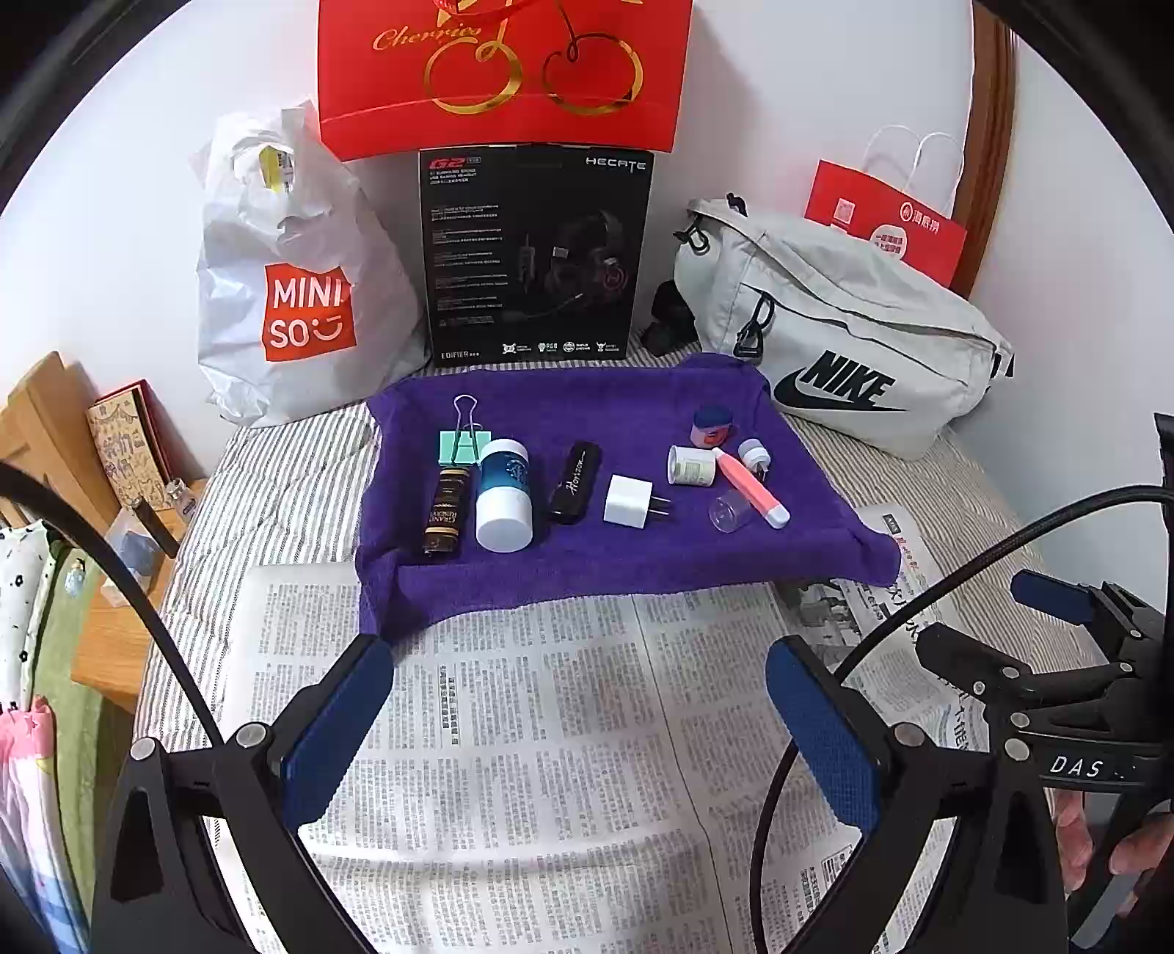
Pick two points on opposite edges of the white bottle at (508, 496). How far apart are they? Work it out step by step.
Physical span ≈ 3.5 cm
Edges: (476, 496), (530, 496)
Span in pixels = 530 - 476 = 54 px
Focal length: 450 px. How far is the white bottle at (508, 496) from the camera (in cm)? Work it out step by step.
Depth = focal length × physical span / span in pixels = 450 × 3.5 / 54 = 29.2 cm
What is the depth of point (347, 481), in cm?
33.6
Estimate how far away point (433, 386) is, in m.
0.37
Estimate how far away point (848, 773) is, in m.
0.06
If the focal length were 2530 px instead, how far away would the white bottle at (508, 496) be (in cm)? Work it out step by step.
Depth = focal length × physical span / span in pixels = 2530 × 3.5 / 54 = 164.0 cm
